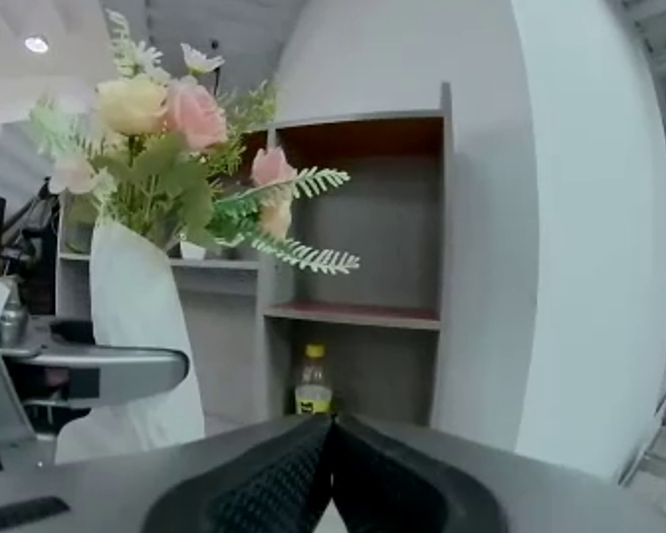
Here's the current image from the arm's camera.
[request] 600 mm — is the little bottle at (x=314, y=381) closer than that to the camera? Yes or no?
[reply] yes
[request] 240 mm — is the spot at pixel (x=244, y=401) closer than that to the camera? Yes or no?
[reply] no
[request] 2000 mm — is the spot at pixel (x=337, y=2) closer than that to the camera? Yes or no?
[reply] yes
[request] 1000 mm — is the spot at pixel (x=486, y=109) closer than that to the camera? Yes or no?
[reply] yes
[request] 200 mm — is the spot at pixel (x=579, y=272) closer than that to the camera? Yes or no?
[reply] no
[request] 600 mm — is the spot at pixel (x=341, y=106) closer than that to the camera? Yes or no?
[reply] no
